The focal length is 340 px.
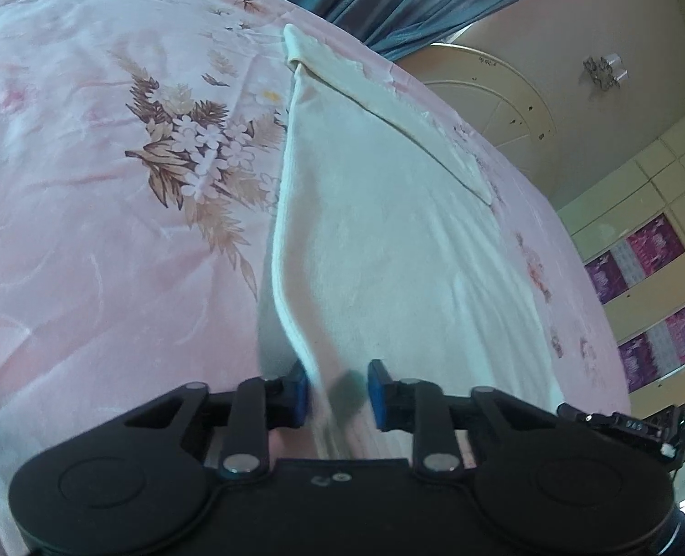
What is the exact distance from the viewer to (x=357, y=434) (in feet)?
0.456

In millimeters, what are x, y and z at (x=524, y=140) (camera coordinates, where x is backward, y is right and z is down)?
(-1947, 1241, -954)

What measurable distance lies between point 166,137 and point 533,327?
1.380 ft

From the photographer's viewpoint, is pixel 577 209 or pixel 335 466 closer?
pixel 335 466

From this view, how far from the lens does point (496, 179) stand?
684 mm

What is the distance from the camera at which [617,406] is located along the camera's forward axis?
53.8 centimetres

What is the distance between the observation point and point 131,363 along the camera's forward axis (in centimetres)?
9.9

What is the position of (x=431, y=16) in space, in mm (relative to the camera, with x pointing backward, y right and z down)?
(-1311, 451, -1346)

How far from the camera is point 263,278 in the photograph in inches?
6.26

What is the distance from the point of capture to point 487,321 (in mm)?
291

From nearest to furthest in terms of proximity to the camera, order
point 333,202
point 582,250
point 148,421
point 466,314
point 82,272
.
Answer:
point 148,421 → point 82,272 → point 333,202 → point 466,314 → point 582,250

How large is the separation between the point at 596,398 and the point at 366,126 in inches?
23.18

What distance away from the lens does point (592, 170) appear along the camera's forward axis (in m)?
2.135

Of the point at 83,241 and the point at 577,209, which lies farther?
the point at 577,209

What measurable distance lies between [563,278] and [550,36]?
173.1cm

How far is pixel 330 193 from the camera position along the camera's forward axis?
0.230m

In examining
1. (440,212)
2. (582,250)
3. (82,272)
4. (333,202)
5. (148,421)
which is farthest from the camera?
(582,250)

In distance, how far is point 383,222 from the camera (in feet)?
0.838

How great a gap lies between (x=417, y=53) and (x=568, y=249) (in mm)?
1308

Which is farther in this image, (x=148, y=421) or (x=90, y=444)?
(x=148, y=421)

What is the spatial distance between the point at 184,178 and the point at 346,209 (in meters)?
0.113

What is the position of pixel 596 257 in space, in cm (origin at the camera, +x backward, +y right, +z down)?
(-219.6, 207.1, -17.8)

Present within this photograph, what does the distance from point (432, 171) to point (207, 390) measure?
1.262 ft
